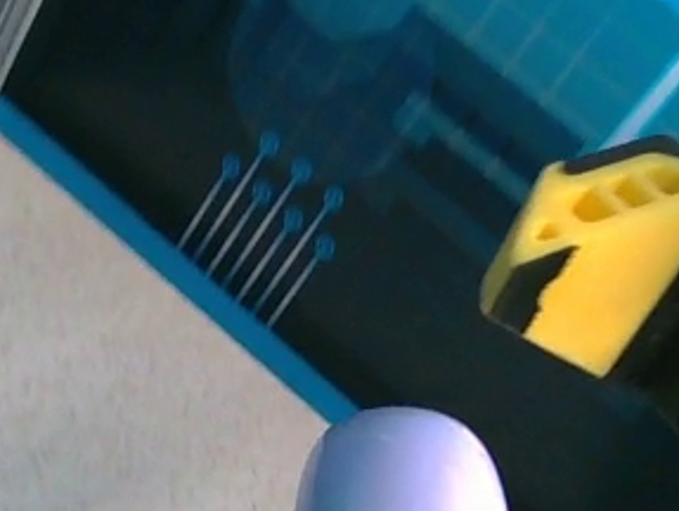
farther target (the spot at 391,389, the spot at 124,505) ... the spot at 391,389
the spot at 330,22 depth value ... 29.9 inches
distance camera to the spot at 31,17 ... 33.8 inches
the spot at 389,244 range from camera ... 30.5 inches
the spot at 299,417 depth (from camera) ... 28.9 inches
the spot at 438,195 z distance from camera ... 29.5 inches
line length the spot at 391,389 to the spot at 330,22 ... 12.1 inches
